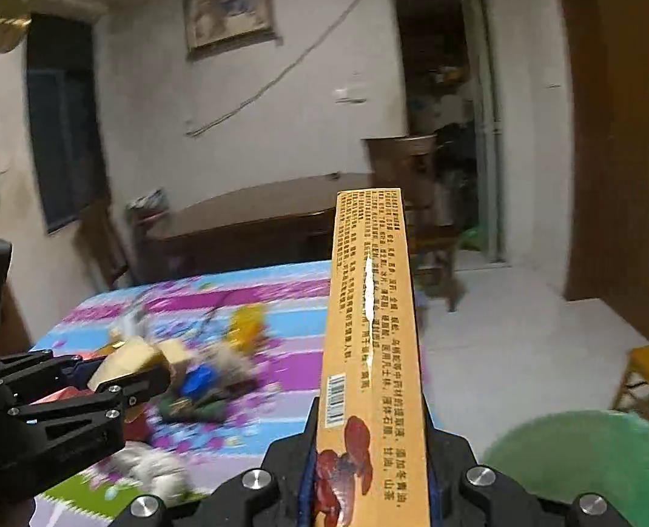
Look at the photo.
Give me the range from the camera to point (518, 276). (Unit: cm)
213.5
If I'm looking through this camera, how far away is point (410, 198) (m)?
2.141
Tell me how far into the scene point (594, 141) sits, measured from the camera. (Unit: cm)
146.0
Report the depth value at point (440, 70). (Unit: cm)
309.0
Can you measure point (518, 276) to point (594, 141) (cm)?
100.9
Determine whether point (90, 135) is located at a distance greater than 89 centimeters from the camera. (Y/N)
Y
